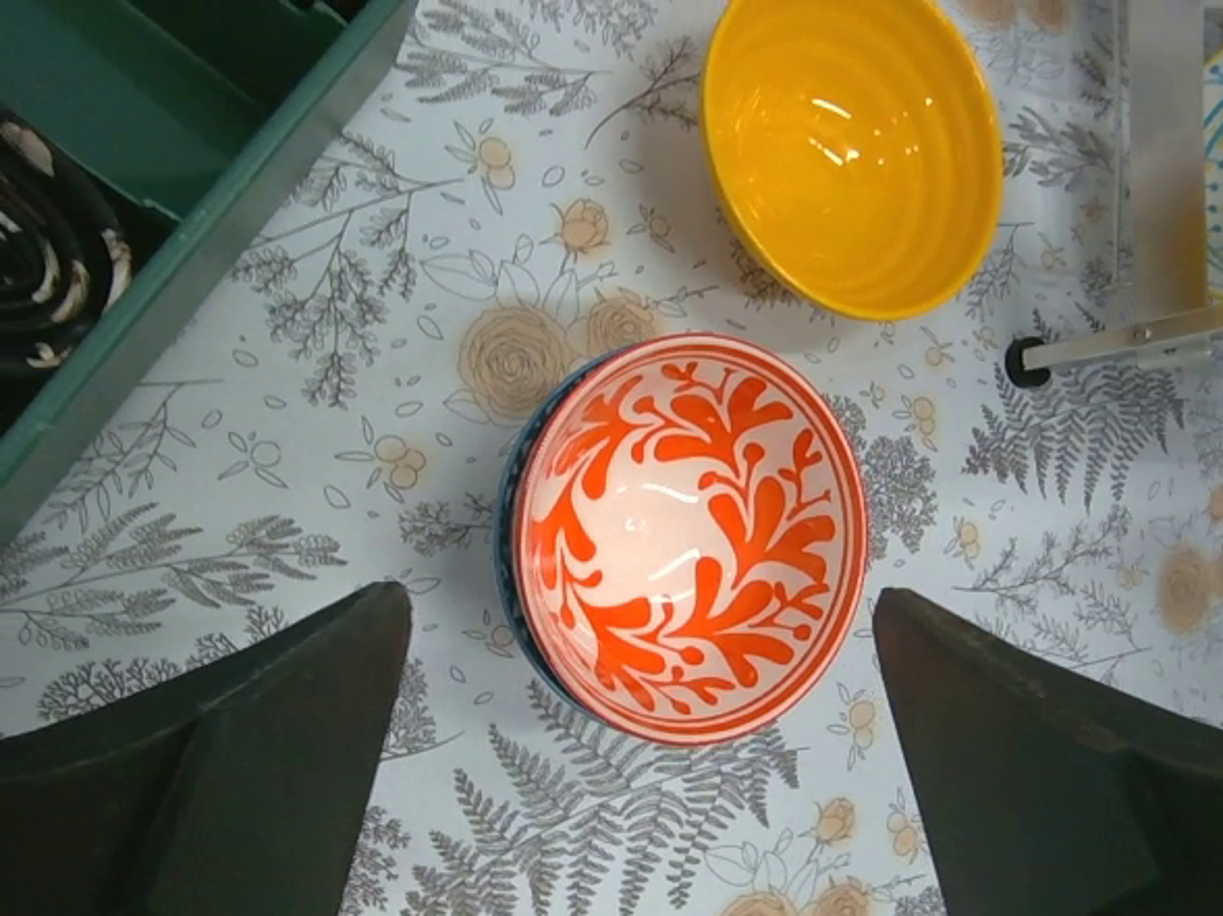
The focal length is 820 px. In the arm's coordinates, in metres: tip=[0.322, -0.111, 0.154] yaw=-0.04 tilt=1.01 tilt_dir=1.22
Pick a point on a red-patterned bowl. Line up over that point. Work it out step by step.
Red-patterned bowl: pixel (694, 514)
Where the gripper would land: (534, 589)
Gap right in the image ~ 0.069 m
Gap up in the image ~ 0.023 m
Image right, in the arm's axes = (cos(yaw), sin(yaw)) = (cos(-0.04), sin(-0.04)) = (0.999, -0.040)
Image up, in the arm's axes = (-sin(yaw), cos(yaw)) = (0.040, 0.999)
Move = gap right * image right + gap up * image up = 0.069 * (0.999, -0.040) + 0.023 * (0.040, 0.999) = (0.070, 0.020) m
New position = tip + move = (0.322, -0.111) + (0.070, 0.020) = (0.392, -0.091) m
Distance to move = sqrt(0.070**2 + 0.020**2) = 0.073 m
Lined up to begin with (within 0.02 m)? 0.073 >= 0.02, so no
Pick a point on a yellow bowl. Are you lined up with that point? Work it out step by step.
Yellow bowl: pixel (846, 109)
Where the gripper would land: (534, 589)
Gap right in the image ~ 0.134 m
Gap up in the image ~ 0.180 m
Image right, in the arm's axes = (cos(yaw), sin(yaw)) = (cos(-0.04), sin(-0.04)) = (0.999, -0.040)
Image up, in the arm's axes = (-sin(yaw), cos(yaw)) = (0.040, 0.999)
Move = gap right * image right + gap up * image up = 0.134 * (0.999, -0.040) + 0.180 * (0.040, 0.999) = (0.141, 0.174) m
New position = tip + move = (0.322, -0.111) + (0.141, 0.174) = (0.463, 0.063) m
Distance to move = sqrt(0.141**2 + 0.174**2) = 0.224 m
Lined up (within 0.02 m)? 0.224 >= 0.02, so no
